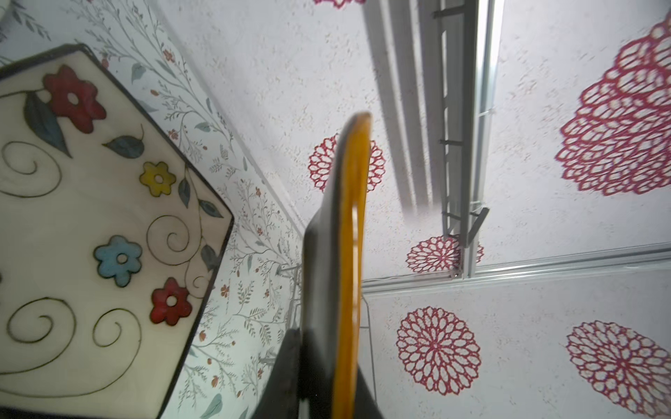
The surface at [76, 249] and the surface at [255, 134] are 14.3 in apart.
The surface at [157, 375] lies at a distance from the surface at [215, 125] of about 12.9 in.
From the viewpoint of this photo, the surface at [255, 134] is 19.1 in away.
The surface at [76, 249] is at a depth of 6.6 in.
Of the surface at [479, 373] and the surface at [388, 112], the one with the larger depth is the surface at [479, 373].
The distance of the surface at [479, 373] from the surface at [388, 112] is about 25.2 in.
